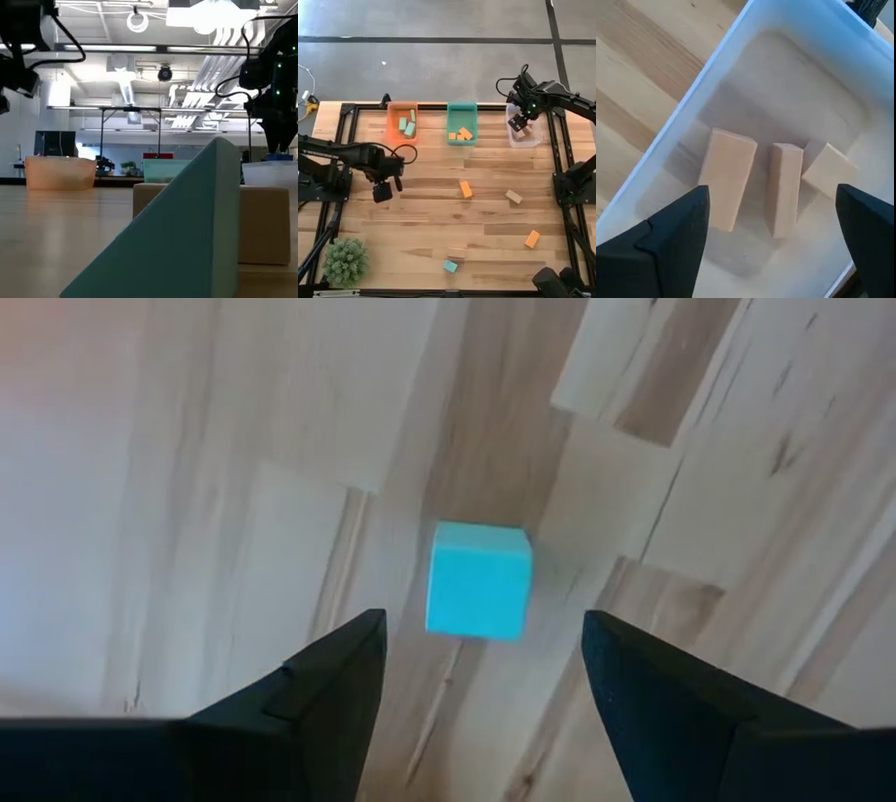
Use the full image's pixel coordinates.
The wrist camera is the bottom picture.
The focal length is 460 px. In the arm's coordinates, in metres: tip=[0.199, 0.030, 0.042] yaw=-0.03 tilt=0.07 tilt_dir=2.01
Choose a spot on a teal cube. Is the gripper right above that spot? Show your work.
Teal cube: at (479, 582)
Spot straight below the gripper: (487, 592)
Offset right in the picture ≈ -0.003 m
Offset up in the picture ≈ 0.004 m
Picture right, in the arm's axes = (cos(yaw), sin(yaw)) = (cos(-0.03), sin(-0.03)) = (1.000, -0.030)
Picture up, in the arm's axes = (-sin(yaw), cos(yaw)) = (0.030, 1.000)
Move = offset right × picture right + offset up × picture up = -0.003 × (1.000, -0.030) + 0.004 × (0.030, 1.000) = (-0.003, 0.004) m
Target = tip + move = (0.199, 0.030) + (-0.003, 0.004) = (0.196, 0.034) m
Length of the move = √((-0.003)² + 0.004²) = 0.005 m
Lined up (within 0.02 m)? 0.005 < 0.02, so yes
